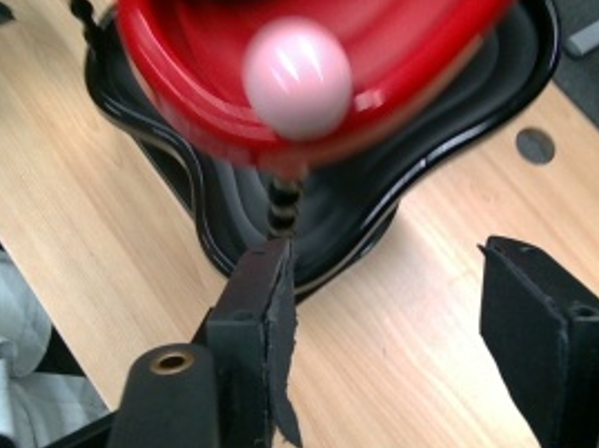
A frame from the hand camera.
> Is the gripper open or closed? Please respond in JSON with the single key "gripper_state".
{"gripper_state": "open"}
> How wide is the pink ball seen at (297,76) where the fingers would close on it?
3.0 centimeters
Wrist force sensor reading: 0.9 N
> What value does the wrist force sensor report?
The wrist force sensor reports a value of 0.9 N.
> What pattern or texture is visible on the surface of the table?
Light wood grain
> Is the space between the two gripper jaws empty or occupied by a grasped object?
The space between the two gripper jaws is empty.
